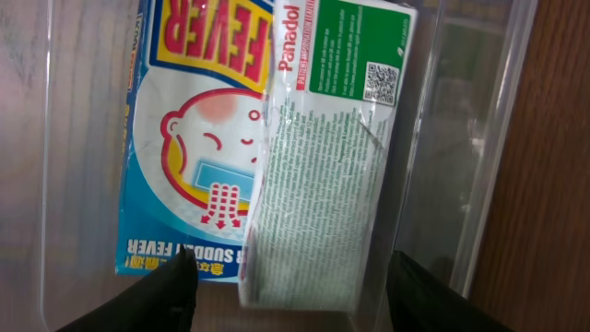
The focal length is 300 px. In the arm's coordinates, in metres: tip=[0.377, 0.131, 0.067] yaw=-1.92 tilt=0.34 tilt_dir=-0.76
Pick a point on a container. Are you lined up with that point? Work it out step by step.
Container: pixel (66, 40)
Where the gripper would land: (273, 208)
Gap right in the picture ≈ -0.104 m
Gap up in the picture ≈ 0.091 m
Picture right, in the arm's axes = (cos(yaw), sin(yaw)) = (cos(-1.92), sin(-1.92)) = (-0.342, -0.940)
Picture up, in the arm's axes = (-sin(yaw), cos(yaw)) = (0.940, -0.342)
Move = gap right × picture right + gap up × picture up = -0.104 × (-0.342, -0.940) + 0.091 × (0.940, -0.342) = (0.121, 0.067) m
Goal = tip + move = (0.377, 0.131) + (0.121, 0.067) = (0.498, 0.198) m
Length of the move = √(0.121² + 0.067²) = 0.138 m
Lined up (within 0.02 m)? 0.138 ≥ 0.02, so no
